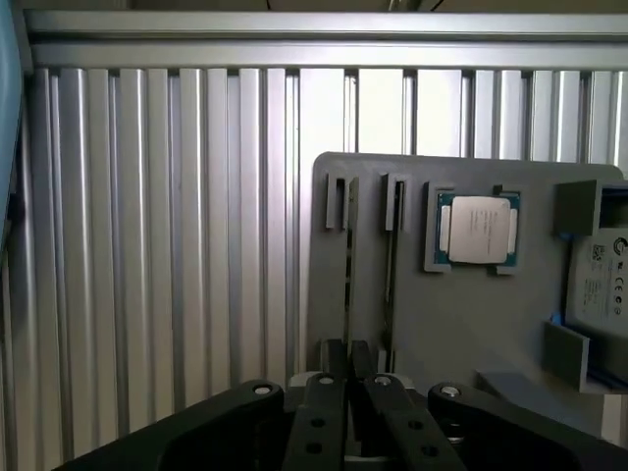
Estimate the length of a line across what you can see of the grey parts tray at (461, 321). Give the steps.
Physical span: about 16.9 cm
Edges: (310, 268), (563, 278)
Apparent span = sqrt((563 - 310)^2 + (278 - 268)^2) = 253 px
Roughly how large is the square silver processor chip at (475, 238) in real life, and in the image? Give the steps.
Physical span: about 4.2 cm
Edges: (475, 196), (475, 263)
Apparent span = 263 - 196 = 67 px
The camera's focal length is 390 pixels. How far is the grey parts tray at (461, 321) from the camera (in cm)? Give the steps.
Depth = focal length * physical span / apparent span = 390 * 16.9 / 253 = 26.1 cm
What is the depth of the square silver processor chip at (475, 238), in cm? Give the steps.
Depth = focal length * physical span / apparent span = 390 * 4.2 / 67 = 24.4 cm
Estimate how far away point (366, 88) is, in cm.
25.9
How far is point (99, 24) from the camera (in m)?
0.256
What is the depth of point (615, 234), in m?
0.213
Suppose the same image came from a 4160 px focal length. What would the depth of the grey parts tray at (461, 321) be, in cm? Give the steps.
Depth = focal length * physical span / apparent span = 4160 * 16.9 / 253 = 277.9 cm
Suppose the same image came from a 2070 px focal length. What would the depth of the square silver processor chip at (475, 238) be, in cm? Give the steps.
Depth = focal length * physical span / apparent span = 2070 * 4.2 / 67 = 129.8 cm
